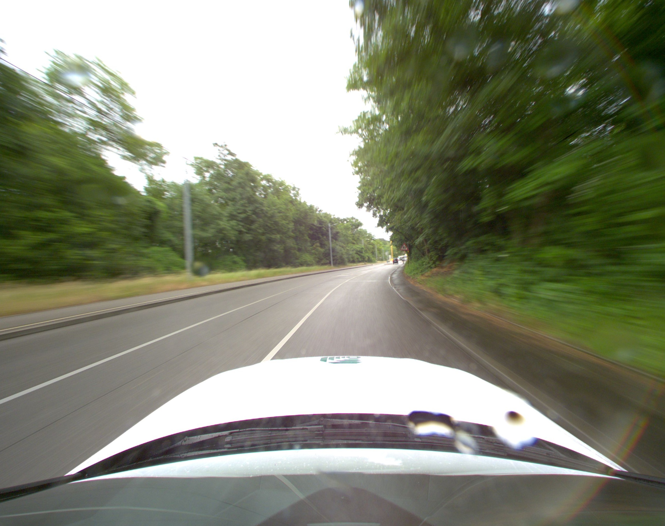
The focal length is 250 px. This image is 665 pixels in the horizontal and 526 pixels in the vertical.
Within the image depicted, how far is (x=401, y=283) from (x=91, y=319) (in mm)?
13888

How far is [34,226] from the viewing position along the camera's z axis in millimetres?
10697

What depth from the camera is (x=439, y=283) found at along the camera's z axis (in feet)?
33.9

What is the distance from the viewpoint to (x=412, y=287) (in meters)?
13.3

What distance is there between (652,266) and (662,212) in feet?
3.16

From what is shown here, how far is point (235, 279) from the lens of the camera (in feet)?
66.7

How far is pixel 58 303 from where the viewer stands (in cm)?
894

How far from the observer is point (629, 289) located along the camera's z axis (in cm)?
379

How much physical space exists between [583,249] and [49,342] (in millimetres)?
10907

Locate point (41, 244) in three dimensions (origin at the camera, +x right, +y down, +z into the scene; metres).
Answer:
(-12.80, -0.71, 10.76)

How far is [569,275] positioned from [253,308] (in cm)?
823

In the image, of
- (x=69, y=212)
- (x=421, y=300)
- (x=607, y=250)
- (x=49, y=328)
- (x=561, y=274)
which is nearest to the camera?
(x=607, y=250)

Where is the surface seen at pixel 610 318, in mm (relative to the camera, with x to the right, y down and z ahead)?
(4451, 916, 4044)

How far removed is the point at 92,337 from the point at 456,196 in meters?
12.2

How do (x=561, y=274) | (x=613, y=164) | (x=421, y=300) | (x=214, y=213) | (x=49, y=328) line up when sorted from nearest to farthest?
(x=613, y=164) → (x=561, y=274) → (x=49, y=328) → (x=421, y=300) → (x=214, y=213)

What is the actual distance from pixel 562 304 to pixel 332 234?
5328 centimetres

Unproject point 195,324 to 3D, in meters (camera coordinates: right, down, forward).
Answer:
(-3.60, 1.58, 6.31)

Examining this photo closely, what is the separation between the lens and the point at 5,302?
753 centimetres

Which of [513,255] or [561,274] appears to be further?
[513,255]

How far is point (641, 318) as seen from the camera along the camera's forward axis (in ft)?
12.3

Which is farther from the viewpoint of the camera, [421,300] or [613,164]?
[421,300]

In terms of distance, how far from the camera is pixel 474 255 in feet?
34.1

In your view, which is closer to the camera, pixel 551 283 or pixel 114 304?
pixel 551 283
